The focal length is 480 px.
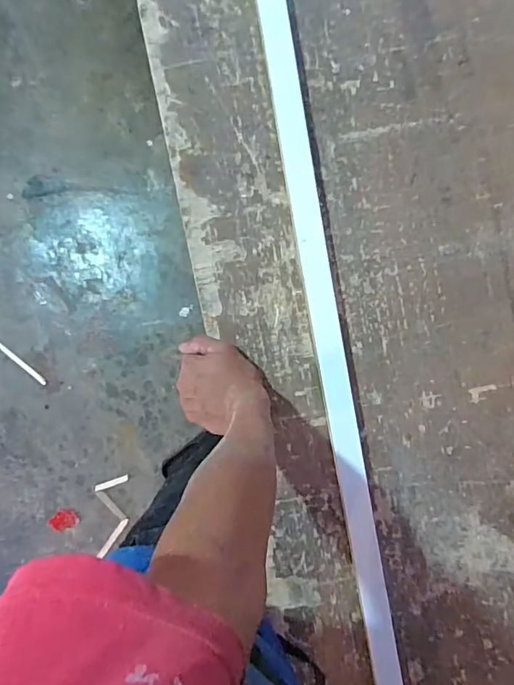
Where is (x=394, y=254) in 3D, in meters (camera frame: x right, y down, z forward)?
(0.158, -0.098, 0.568)

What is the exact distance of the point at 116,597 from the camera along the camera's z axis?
7.77 inches

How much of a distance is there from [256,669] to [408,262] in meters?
0.456

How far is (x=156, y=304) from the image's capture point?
4.424ft

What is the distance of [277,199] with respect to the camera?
0.565 metres

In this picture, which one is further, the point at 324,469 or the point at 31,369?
the point at 31,369

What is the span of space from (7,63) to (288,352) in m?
1.298

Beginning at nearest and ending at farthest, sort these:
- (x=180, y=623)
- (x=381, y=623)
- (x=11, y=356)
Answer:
(x=180, y=623) < (x=381, y=623) < (x=11, y=356)

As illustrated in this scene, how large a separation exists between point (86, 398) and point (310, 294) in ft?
3.247

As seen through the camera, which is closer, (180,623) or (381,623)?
(180,623)

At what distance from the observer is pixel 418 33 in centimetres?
56.9

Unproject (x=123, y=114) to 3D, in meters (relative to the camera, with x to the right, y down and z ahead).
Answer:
(-0.367, -0.610, 1.340)

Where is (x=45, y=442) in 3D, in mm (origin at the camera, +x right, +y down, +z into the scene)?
(-603, 292, 1321)

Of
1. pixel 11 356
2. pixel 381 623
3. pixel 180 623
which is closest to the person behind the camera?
pixel 180 623

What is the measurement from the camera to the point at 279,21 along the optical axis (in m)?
0.547

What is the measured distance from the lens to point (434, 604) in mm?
560

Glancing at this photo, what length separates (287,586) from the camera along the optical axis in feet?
1.819

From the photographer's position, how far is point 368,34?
569 millimetres

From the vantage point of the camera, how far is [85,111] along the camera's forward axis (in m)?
1.340

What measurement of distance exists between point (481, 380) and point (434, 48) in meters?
0.381

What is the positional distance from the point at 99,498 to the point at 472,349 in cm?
112.6

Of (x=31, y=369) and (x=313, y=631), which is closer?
(x=313, y=631)

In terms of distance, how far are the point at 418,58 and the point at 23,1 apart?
1.250m
